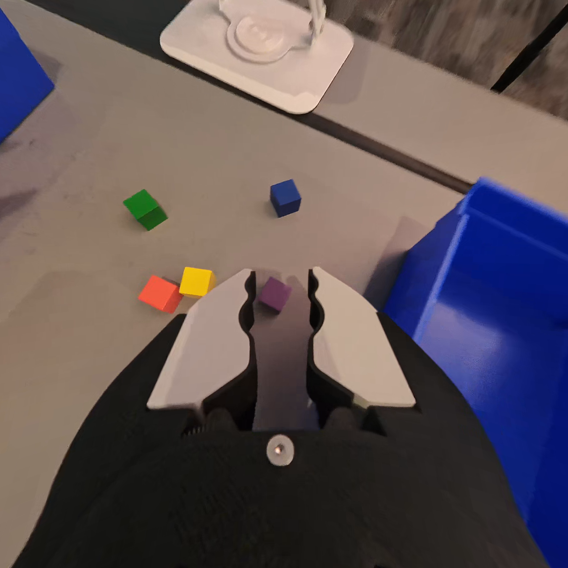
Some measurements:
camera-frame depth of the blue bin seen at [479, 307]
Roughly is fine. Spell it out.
twenty-five centimetres
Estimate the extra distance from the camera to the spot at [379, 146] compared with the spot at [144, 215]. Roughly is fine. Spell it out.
six centimetres
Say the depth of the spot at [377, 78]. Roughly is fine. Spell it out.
thirty-two centimetres
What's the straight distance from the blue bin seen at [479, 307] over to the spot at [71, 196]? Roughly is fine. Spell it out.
forty-five centimetres
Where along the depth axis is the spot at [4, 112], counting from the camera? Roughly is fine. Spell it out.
twenty-six centimetres
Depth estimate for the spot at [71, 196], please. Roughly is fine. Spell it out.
twenty-six centimetres
